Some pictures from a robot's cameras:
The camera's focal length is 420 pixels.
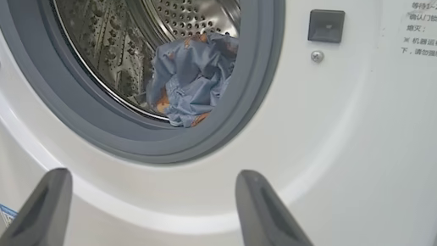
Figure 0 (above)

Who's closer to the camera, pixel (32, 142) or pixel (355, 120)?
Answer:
Pixel (355, 120) is closer.
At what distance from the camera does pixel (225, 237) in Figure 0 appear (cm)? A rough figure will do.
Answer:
About 42 cm from the camera.
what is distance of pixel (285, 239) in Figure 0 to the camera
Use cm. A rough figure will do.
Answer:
Estimated at 9 cm.
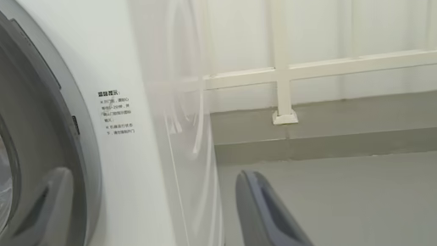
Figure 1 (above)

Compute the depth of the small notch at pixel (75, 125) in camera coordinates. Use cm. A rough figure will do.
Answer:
I'd say 37 cm.
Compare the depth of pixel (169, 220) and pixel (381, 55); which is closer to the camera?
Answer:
Pretty sure it's pixel (169, 220).
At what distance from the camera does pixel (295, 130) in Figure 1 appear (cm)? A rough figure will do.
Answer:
The camera is 132 cm from pixel (295, 130) in Figure 1.
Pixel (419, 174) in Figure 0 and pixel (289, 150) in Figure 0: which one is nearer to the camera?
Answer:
Pixel (419, 174) in Figure 0, it seems.
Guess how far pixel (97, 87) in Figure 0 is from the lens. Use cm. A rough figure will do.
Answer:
About 54 cm from the camera.
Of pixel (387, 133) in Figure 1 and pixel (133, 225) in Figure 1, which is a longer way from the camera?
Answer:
Pixel (387, 133) in Figure 1 lies farther out.
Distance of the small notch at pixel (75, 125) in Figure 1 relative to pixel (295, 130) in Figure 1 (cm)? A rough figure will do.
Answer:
101 cm or so.
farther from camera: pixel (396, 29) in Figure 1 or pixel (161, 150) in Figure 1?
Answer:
Pixel (396, 29) in Figure 1 sits farther back.
